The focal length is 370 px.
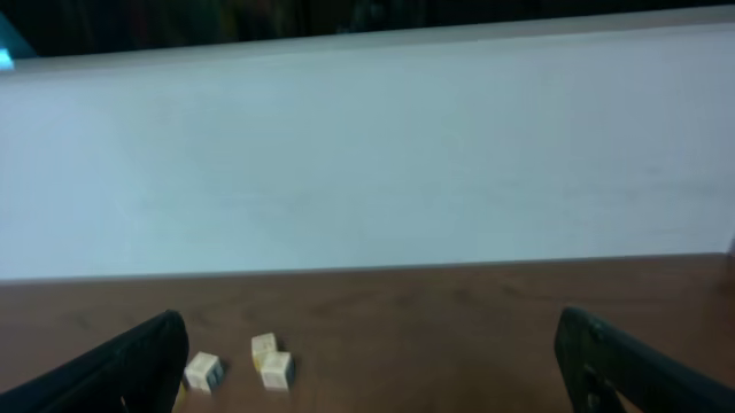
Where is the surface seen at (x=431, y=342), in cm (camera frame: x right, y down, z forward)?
(9.1, 18.8, 50.7)

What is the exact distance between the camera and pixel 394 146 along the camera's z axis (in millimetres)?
551

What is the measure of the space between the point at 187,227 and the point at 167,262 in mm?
91

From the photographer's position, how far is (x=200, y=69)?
513mm

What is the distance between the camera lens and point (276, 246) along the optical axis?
63.8 cm

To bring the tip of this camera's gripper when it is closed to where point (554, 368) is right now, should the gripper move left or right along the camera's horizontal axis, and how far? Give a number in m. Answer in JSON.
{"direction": "right", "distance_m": 0.234}

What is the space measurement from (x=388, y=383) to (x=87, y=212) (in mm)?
566

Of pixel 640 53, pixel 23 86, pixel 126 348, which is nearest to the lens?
pixel 126 348

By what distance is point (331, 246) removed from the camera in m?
0.634

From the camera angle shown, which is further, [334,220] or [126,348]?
[334,220]

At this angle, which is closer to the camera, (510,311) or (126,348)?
(126,348)

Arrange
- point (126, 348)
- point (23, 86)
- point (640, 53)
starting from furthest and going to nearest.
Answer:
point (23, 86) > point (640, 53) > point (126, 348)

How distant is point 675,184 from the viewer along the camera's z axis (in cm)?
57.3

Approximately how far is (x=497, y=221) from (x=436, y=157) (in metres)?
0.155

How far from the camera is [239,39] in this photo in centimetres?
54.6

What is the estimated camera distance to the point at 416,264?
64.7 centimetres

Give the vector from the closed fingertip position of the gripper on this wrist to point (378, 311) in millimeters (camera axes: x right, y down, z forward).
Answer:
(22, 128, 475)

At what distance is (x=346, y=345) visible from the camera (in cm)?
51.4

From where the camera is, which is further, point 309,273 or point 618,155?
point 309,273

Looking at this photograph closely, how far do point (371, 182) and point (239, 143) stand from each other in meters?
0.208

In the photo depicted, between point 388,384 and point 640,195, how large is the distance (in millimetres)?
486

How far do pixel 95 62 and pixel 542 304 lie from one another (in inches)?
29.35

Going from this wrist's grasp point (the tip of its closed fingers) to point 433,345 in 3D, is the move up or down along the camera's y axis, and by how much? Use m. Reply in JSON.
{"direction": "down", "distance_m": 0.156}

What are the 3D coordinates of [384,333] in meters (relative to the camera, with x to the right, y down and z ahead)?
(0.028, 0.182, 0.528)

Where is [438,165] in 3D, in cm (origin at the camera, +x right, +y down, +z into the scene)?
(11.2, -5.9, 56.4)

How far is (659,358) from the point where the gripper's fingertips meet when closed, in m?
0.061

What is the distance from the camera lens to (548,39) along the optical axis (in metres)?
0.481
